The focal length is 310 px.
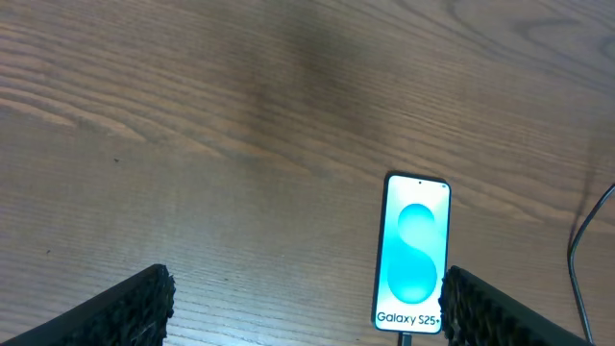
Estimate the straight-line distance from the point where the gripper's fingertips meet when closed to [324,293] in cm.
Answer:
22.6

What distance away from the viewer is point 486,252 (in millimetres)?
348

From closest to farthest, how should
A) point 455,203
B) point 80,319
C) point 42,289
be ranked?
point 80,319, point 42,289, point 455,203

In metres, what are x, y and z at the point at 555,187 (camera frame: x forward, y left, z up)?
(0.381, -0.303, -0.018)

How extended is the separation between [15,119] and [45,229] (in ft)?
0.326

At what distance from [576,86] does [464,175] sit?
219mm

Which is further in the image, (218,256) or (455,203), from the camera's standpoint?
(455,203)

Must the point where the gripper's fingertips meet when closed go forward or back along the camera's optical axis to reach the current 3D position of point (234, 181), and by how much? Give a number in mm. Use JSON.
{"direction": "forward", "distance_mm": 206}

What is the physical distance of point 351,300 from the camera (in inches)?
12.18

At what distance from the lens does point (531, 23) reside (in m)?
0.409

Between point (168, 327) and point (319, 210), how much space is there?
0.563ft

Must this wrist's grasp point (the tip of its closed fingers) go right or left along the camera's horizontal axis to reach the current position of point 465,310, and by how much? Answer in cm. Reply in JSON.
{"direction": "right", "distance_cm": 4.2}

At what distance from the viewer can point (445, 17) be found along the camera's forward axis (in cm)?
38.0

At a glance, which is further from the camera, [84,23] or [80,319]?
[84,23]

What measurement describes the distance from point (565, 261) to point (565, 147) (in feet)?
0.466

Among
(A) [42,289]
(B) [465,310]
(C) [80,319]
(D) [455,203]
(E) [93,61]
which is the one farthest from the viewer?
(D) [455,203]

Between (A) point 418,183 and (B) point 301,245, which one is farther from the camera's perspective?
(A) point 418,183

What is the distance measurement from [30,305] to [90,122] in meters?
0.159

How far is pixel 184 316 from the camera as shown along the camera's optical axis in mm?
276

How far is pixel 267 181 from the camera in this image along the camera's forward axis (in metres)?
0.308

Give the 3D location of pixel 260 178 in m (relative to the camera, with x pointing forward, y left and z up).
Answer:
(0.307, 0.048, -0.005)

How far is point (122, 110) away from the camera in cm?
28.8

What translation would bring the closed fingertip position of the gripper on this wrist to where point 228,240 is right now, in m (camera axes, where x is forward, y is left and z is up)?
(0.197, 0.076, -0.029)

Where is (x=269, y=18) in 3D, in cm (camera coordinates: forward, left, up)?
(33.1, 4.3, 16.5)

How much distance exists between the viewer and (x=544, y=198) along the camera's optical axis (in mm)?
375

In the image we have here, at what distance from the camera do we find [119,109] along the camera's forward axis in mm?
288

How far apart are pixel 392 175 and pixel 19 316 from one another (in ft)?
1.155
